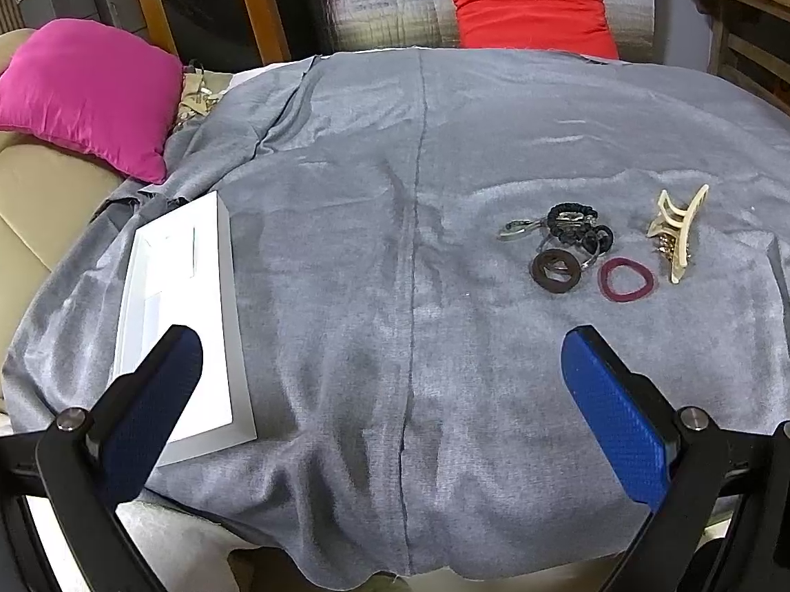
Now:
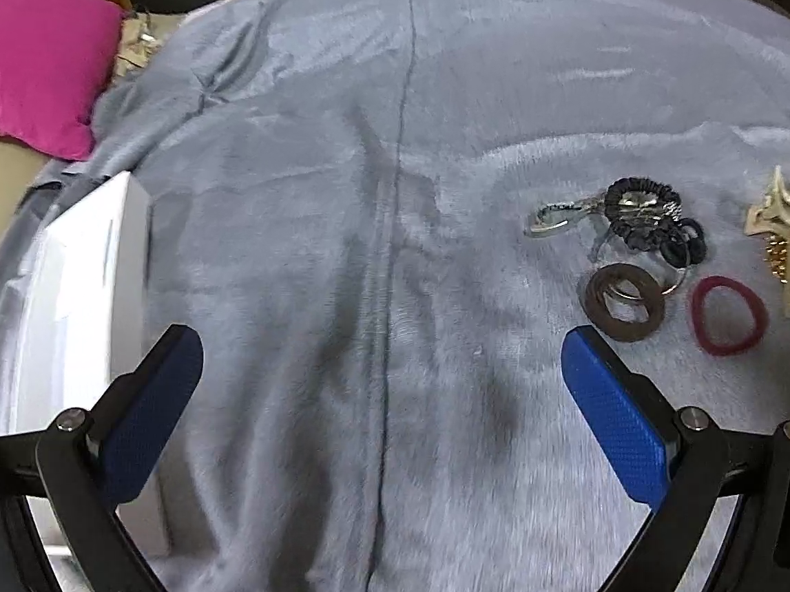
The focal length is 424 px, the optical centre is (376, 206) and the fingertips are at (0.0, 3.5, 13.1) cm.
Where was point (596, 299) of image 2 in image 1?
[538, 270]
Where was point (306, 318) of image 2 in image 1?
[358, 285]
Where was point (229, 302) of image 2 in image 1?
[302, 278]
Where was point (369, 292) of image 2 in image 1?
[401, 267]
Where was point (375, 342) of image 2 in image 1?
[405, 294]
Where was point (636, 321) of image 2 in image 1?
[562, 281]
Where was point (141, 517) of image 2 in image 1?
[242, 409]
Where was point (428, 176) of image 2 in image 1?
[435, 206]
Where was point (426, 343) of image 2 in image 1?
[436, 294]
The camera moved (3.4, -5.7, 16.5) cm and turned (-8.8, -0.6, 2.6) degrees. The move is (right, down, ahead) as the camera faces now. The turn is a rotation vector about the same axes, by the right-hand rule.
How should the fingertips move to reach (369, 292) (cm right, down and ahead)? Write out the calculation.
In image 1: (401, 267)
Lens distortion: small
With the camera's turn undone = (401, 267) rotated by (8.8, 0.6, -2.6) degrees = (406, 200)
Shift in y = 200 - 292 = -92 px
Pixels from centre = 200 - 206 = -6 px
Depth = (focal length * move down - pixels from centre * move ahead) / shift = (424 * (-5.7) - (-6) * 16.5) / (-92) = (-2416.8 - (-99)) / (-92) = -2317.8 / (-92) = 25.2 cm
Right of the camera = (x - centre x) * depth / focal length = (369 - 376) * 25.2 / 424 = -0.4 cm
Down from the camera = (y - centre y) * depth / focal length = (292 - 206) * 25.2 / 424 = 5.1 cm
Offset = (right, down, depth) - fingertips = (-0.4, 5.1, 25.2) - (0.0, 3.5, 13.1) = (-0.4, 1.6, 12.1) cm
Between the fingers? no
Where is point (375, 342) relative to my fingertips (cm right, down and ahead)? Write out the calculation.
In image 1: (405, 294)
Lens distortion: small
With the camera's turn undone = (405, 294) rotated by (8.8, 0.6, -2.6) degrees = (411, 226)
Shift in y = 226 - 342 = -116 px
Pixels from centre = 226 - 206 = 20 px
Depth = (focal length * move down - pixels from centre * move ahead) / shift = (424 * (-5.7) - 20 * 16.5) / (-116) = (-2416.8 - 330) / (-116) = -2746.8 / (-116) = 23.7 cm
Right of the camera ~ -0.1 cm
Down from the camera ~ 7.9 cm
Offset = (right, down, depth) - fingertips = (-0.1, 7.9, 23.7) - (0.0, 3.5, 13.1) = (-0.1, 4.4, 10.6) cm
Between the fingers? no
